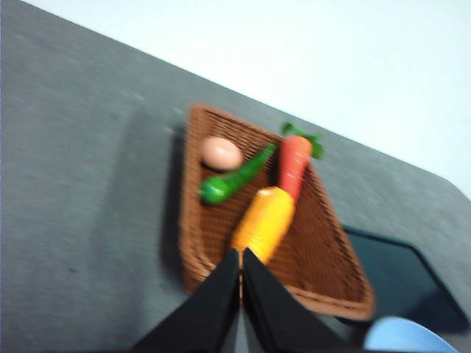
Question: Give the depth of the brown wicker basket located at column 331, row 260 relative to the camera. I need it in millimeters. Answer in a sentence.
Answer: The brown wicker basket appears at a camera distance of 367 millimetres.

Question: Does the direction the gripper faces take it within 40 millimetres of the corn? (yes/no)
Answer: No.

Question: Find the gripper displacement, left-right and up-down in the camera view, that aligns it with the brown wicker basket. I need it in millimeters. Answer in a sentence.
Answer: The in-plane displacement between the gripper axis and the brown wicker basket amounts to 98 millimetres to the right and 144 millimetres down.

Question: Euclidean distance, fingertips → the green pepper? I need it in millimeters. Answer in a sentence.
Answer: The gap between the jaw tips and the green pepper is about 277 millimetres.

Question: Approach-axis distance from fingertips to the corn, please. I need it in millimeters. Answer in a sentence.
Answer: The fingertips would draw level with the corn after a forward move of 195 millimetres.

